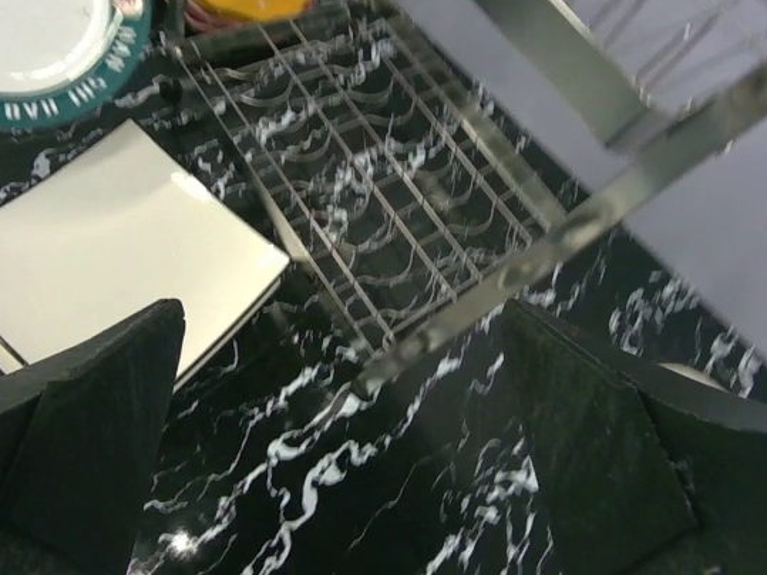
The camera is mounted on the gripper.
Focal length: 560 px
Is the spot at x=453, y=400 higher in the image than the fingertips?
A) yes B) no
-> B
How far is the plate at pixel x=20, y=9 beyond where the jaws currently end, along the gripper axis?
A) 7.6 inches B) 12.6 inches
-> B
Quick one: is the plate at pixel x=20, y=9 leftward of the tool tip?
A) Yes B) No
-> A
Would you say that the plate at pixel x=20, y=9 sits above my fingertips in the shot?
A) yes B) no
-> A
